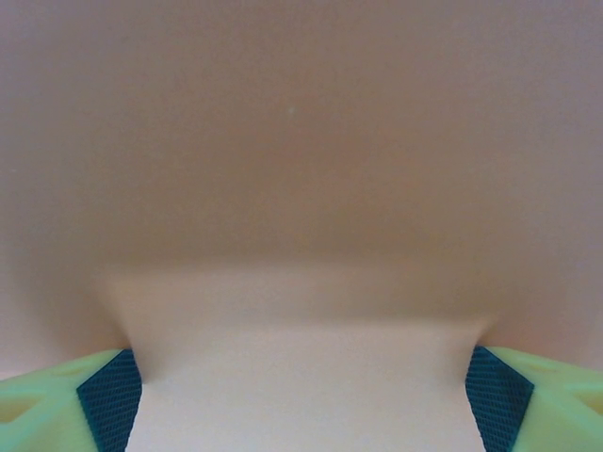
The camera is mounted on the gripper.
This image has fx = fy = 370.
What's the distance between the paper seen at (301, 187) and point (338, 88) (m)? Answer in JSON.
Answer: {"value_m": 0.019}
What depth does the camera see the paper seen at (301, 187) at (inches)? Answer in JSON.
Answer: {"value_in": 2.8}
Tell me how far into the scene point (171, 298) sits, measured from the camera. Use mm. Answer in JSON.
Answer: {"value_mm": 83}
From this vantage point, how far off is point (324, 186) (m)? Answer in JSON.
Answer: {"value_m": 0.071}
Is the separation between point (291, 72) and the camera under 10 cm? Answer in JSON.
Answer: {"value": true}
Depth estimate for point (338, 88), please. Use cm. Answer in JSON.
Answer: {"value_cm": 6.3}
